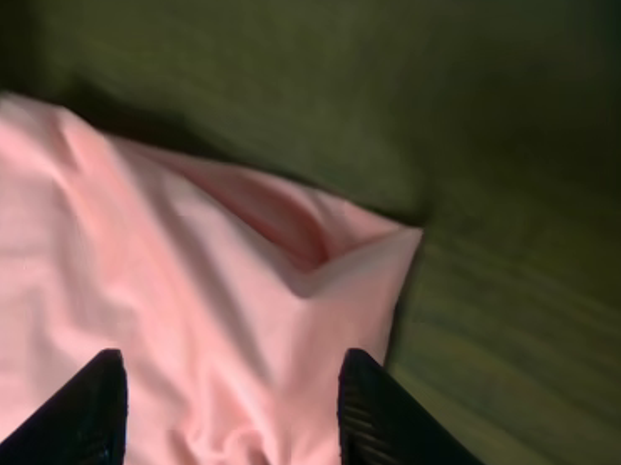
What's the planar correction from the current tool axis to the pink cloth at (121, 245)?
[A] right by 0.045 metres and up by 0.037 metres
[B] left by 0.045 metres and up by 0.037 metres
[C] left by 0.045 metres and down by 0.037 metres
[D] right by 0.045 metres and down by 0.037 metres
[C]
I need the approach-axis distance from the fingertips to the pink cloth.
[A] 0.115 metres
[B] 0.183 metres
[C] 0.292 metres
[A]
